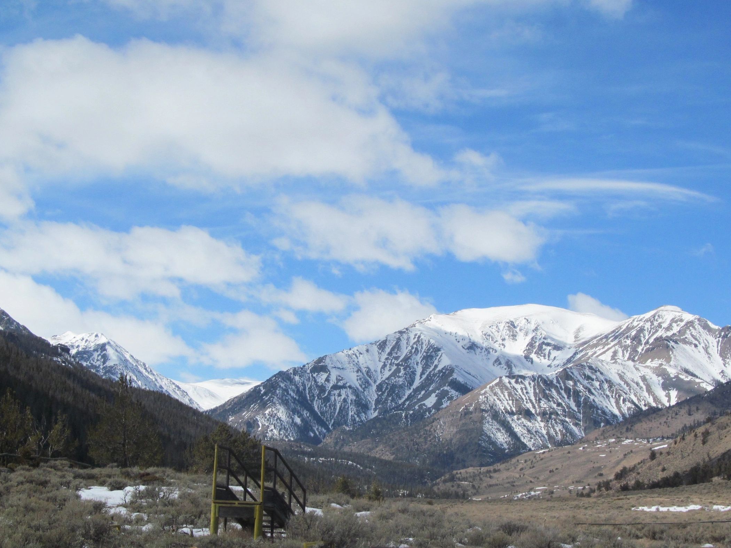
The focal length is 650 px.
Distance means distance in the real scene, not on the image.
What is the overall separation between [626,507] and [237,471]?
3309 cm

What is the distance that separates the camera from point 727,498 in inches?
2247

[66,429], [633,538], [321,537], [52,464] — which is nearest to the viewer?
[321,537]

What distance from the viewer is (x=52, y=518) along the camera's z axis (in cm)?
1631

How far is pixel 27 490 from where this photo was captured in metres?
22.3

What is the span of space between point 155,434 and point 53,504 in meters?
57.5

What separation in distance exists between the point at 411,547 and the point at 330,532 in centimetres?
252

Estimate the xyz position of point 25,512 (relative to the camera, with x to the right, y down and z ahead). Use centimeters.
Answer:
(-932, 655, 1762)

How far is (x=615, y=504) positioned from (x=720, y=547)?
35.9 meters

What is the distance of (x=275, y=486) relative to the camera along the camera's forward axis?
18539mm

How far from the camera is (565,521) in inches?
1442

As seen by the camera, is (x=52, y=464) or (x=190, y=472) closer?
(x=52, y=464)

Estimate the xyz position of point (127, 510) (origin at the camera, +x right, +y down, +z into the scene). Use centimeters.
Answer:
(-750, 748, 2035)

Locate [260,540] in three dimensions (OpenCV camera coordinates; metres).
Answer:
(-2.68, 6.78, 16.50)

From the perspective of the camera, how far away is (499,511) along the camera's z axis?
6120 centimetres

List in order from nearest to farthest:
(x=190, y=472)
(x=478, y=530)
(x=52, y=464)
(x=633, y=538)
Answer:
1. (x=478, y=530)
2. (x=633, y=538)
3. (x=52, y=464)
4. (x=190, y=472)

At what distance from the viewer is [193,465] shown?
7388 cm

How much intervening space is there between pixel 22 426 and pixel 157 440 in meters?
17.7

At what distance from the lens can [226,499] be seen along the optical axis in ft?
60.4

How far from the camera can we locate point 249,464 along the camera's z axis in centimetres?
6656

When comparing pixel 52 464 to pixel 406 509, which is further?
pixel 52 464

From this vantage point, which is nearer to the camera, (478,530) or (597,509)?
(478,530)

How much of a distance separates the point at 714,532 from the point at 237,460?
23507 mm
